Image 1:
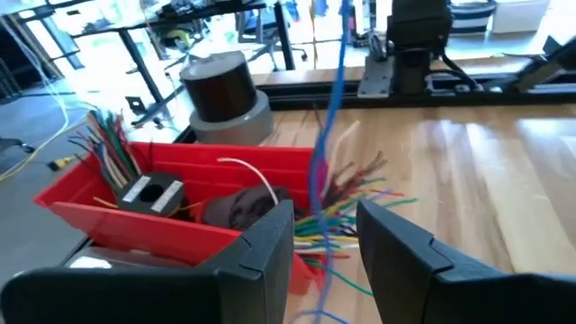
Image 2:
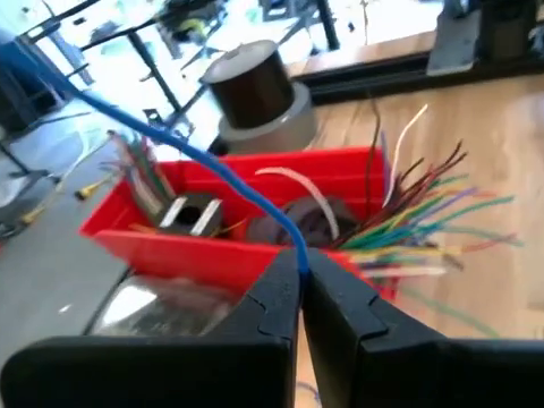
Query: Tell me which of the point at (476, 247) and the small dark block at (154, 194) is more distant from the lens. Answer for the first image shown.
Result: The small dark block at (154, 194).
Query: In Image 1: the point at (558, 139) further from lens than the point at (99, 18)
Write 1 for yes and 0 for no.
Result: 0
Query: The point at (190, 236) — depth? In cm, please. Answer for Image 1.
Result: ~23.1 cm.
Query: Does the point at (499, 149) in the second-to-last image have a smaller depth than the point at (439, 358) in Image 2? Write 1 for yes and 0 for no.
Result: 0
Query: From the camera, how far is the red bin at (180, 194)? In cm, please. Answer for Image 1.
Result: ~30.7 cm.
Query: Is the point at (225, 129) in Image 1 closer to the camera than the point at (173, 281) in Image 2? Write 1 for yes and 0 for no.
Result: 0
